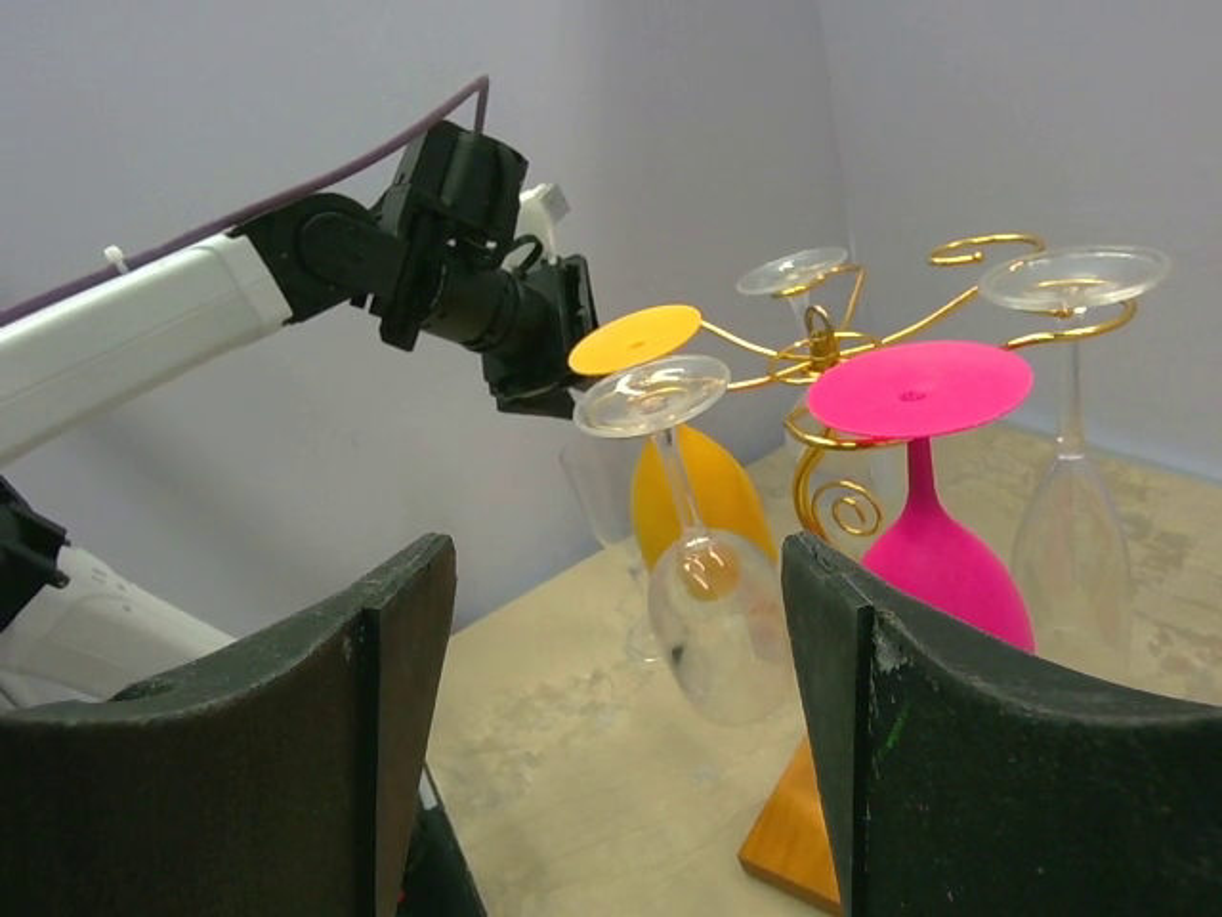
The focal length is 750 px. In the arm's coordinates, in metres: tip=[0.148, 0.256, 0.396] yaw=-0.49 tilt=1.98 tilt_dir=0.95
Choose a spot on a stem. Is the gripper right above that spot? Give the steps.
Stem: pixel (669, 438)
Spot straight below the gripper: below the picture
Offset right in the picture ≈ 0.005 m
Offset up in the picture ≈ 0.161 m
Picture right, in the arm's axes = (cos(yaw), sin(yaw)) = (cos(-0.49), sin(-0.49)) = (0.882, -0.471)
Picture up, in the arm's axes = (-sin(yaw), cos(yaw)) = (0.471, 0.882)
Move = offset right * picture right + offset up * picture up = 0.005 * (0.882, -0.471) + 0.161 * (0.471, 0.882) = (0.080, 0.140) m
Target = tip + move = (0.148, 0.256) + (0.080, 0.140) = (0.228, 0.396) m
Distance to move = sqrt(0.080^2 + 0.140^2) = 0.161 m
Lined up (within 0.02 m)? 0.161 >= 0.02, so no
